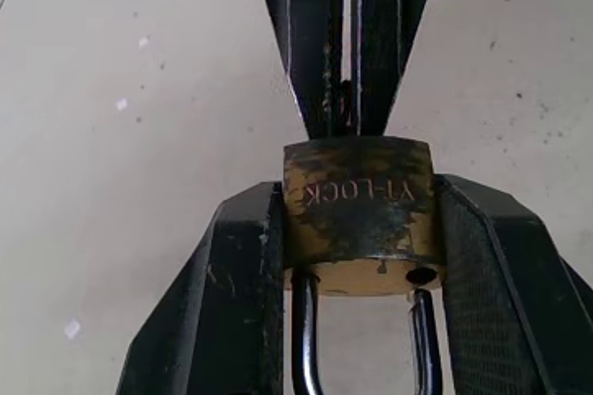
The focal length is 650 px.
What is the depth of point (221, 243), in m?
0.078
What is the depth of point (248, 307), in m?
0.067
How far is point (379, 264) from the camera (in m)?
0.087
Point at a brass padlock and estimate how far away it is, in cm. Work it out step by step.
Position in the image: (359, 192)
Edges: (361, 136), (365, 293)
Span in the image = √((365 − 361)² + (293 − 136)²) = 157 px
Physical span ≈ 2.3 cm
Distance = focal length × physical span ÷ span in the image = 650 × 2.3 ÷ 157 = 9.5 cm
